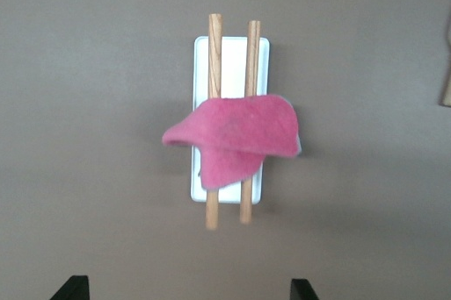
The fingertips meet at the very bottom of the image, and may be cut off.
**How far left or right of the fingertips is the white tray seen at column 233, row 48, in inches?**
Right by 1.6 in.

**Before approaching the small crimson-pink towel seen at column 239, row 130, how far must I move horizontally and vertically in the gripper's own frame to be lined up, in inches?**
Right by 1.6 in, then up by 3.4 in.

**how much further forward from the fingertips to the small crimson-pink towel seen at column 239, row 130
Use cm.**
22.6 cm.

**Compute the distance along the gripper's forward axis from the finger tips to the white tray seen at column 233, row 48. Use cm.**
33.2 cm.

